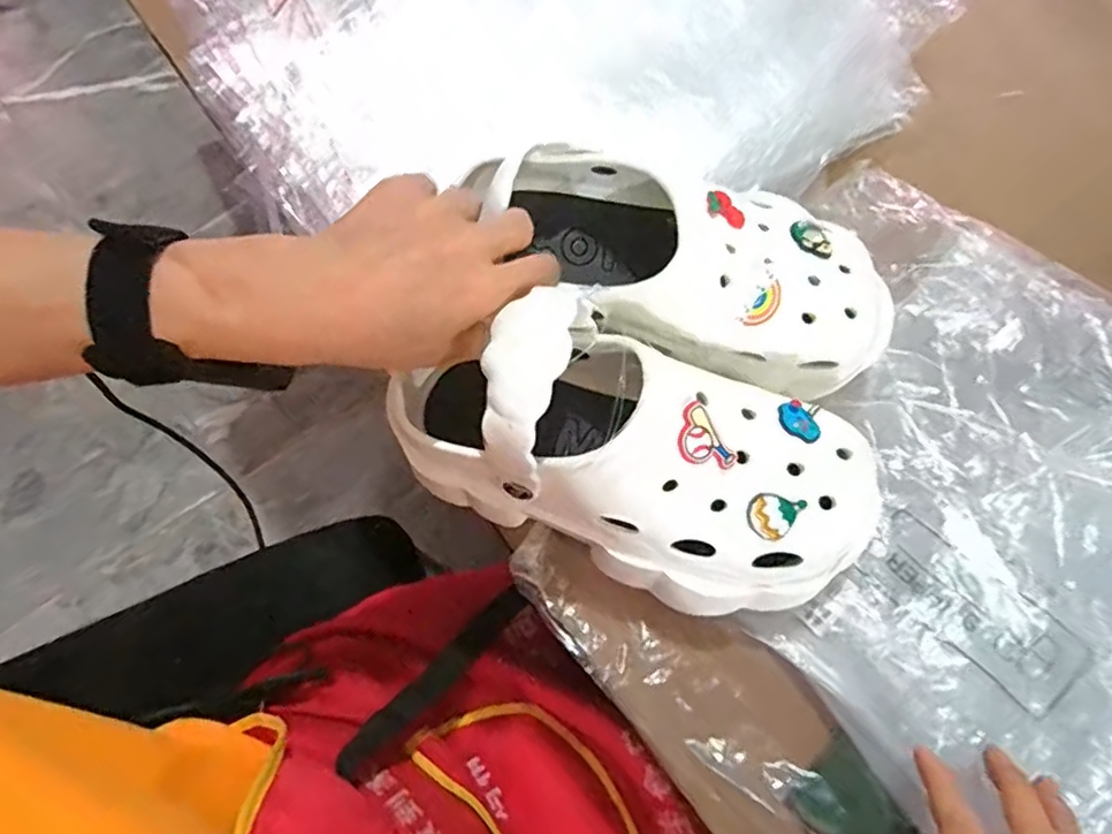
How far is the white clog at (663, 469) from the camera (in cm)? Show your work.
Edges: (392, 375), (826, 588)
Real size ≈ 24.5 cm
Size in the image = √((826 − 392)² + (588 − 375)²) = 483 px
Focal length ≈ 670 px
Depth = focal length × real size / size in the image = 670 × 24.5 / 483 = 34.0 cm
